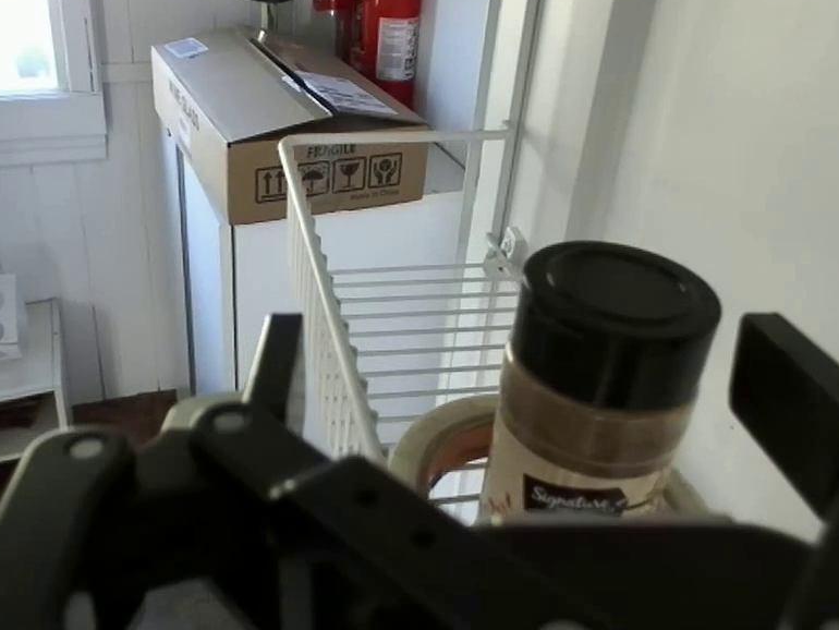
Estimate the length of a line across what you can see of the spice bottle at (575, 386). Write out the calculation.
Physical span ~ 4.1 cm
Edge pixels: (502, 370), (690, 412)
Span in pixels = sqrt((690 - 502)**2 + (412 - 370)**2) = 193 px
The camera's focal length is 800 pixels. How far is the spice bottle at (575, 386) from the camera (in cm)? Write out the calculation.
Depth = focal length * physical span / span in pixels = 800 * 4.1 / 193 = 17.0 cm
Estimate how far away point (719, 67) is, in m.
0.258
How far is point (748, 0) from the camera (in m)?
0.243
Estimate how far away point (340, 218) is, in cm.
99.0
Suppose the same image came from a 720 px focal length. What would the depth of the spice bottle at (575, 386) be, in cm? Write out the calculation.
Depth = focal length * physical span / span in pixels = 720 * 4.1 / 193 = 15.3 cm
